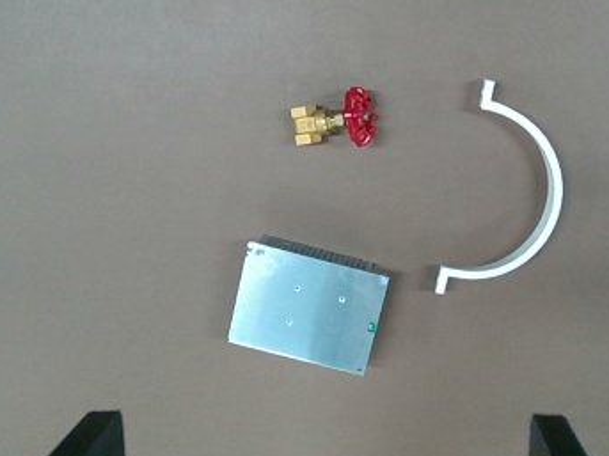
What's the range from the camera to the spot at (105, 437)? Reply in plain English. The distance from the camera to the spot at (105, 437) is 0.147 m.
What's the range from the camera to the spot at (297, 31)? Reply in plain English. Judging by eye, the spot at (297, 31) is 0.616 m from the camera.
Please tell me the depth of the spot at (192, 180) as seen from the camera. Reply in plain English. The range from the camera to the spot at (192, 180) is 0.659 m.
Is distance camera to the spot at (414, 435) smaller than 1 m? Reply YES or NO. YES
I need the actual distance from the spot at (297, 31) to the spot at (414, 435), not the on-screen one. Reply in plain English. Going straight from the spot at (297, 31) to the spot at (414, 435) covers 0.406 m.
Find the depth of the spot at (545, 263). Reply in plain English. The camera is separated from the spot at (545, 263) by 0.630 m.
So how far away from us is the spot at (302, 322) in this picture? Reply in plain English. Seen from the camera, the spot at (302, 322) lies at a depth of 0.634 m.
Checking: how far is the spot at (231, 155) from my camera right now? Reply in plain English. The spot at (231, 155) appears at a camera distance of 0.649 m.
